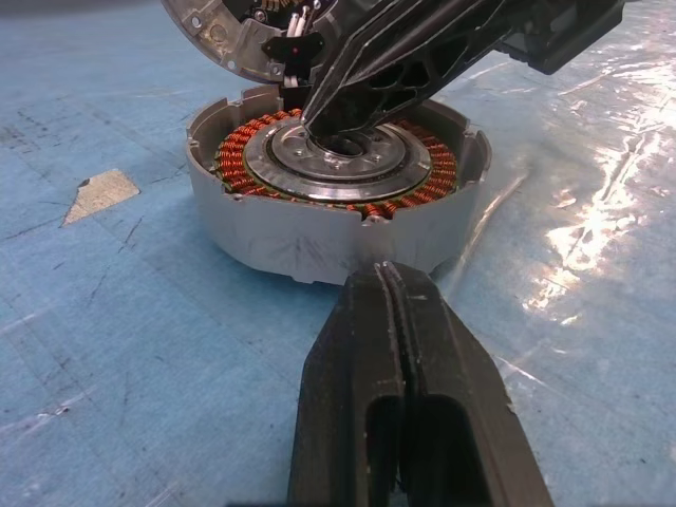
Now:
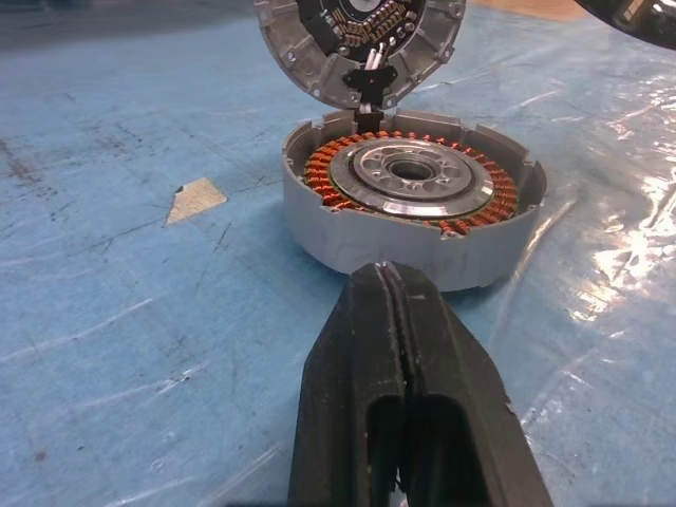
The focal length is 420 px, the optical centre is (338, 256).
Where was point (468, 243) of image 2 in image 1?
[397, 228]
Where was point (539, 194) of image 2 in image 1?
[479, 168]
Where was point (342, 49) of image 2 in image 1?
[259, 13]
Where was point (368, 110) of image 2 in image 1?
[293, 83]
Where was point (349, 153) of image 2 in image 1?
[269, 132]
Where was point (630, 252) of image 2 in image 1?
[583, 228]
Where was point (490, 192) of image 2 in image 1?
[427, 169]
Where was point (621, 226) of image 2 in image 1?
[573, 200]
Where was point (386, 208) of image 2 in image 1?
[306, 193]
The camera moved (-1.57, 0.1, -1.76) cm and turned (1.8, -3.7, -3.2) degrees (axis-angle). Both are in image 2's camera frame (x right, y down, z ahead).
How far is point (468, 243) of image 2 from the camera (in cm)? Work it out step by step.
Match in image 1: (397, 228)
Lens distortion: small
With the camera's turn undone = (397, 228) rotated by (-1.8, 3.7, 3.2) degrees = (426, 245)
Shift in x = 426 - 468 = -42 px
Pixels from centre = 426 - 338 = 88 px
Depth = (focal length * move right - pixels from centre * move ahead) / shift = (420 * (-1.57) - 88 * (-1.76)) / (-42) = (-659.4 - (-154.88)) / (-42) = -504.52 / (-42) = 12.0 cm
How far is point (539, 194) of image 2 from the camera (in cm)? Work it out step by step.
Match in image 1: (479, 168)
Lens distortion: small
With the camera's turn undone = (479, 168) rotated by (-1.8, 3.7, 3.2) degrees = (513, 189)
Shift in x = 513 - 539 = -26 px
Pixels from centre = 513 - 338 = 175 px
Depth = (focal length * move right - pixels from centre * move ahead) / shift = (420 * (-1.57) - 175 * (-1.76)) / (-26) = (-659.4 - (-308)) / (-26) = -351.4 / (-26) = 13.5 cm
